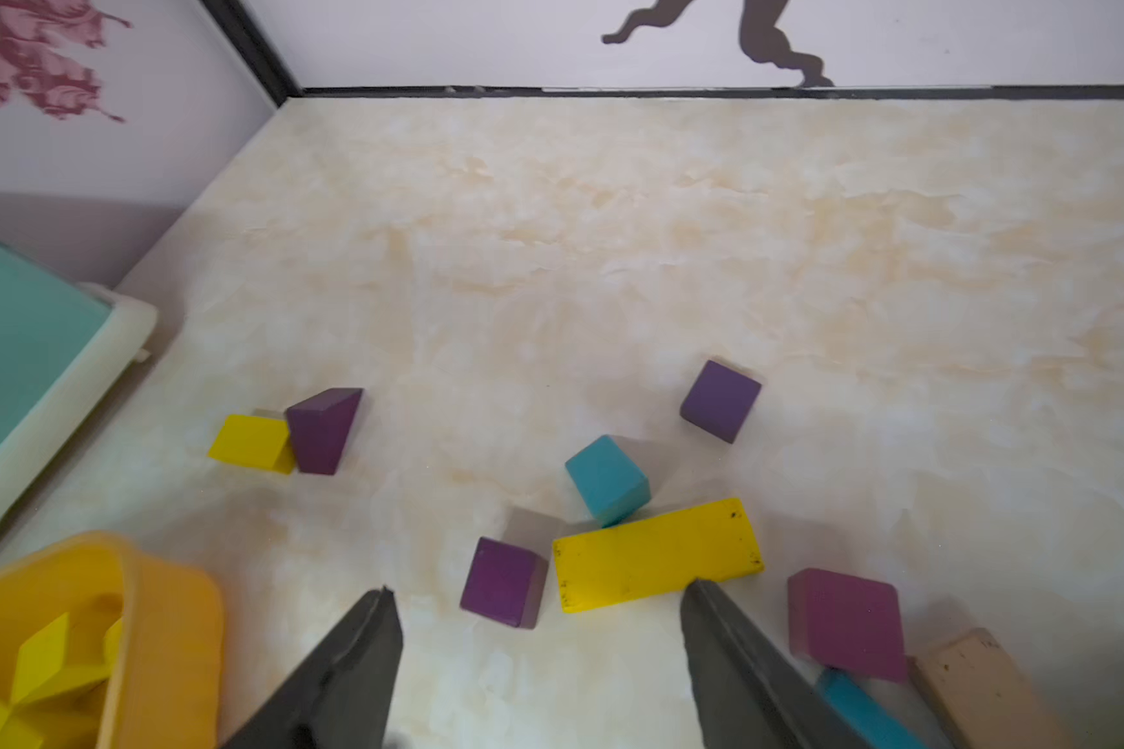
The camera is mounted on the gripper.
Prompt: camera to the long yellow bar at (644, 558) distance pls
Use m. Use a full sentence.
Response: Seen from the camera, the long yellow bar at (644, 558) lies at a depth of 0.198 m.

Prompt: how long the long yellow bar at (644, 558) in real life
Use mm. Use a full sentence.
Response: A ruler laid along the long yellow bar at (644, 558) would read about 90 mm.

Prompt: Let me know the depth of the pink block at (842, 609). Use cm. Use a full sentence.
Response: The distance between the lens and the pink block at (842, 609) is 16.1 cm.

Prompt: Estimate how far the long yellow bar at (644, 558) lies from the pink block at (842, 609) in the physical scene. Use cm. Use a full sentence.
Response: A string stretched from the pink block at (842, 609) to the long yellow bar at (644, 558) would measure 7.5 cm.

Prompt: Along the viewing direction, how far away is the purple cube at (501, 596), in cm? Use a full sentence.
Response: The range from the camera to the purple cube at (501, 596) is 19.1 cm.

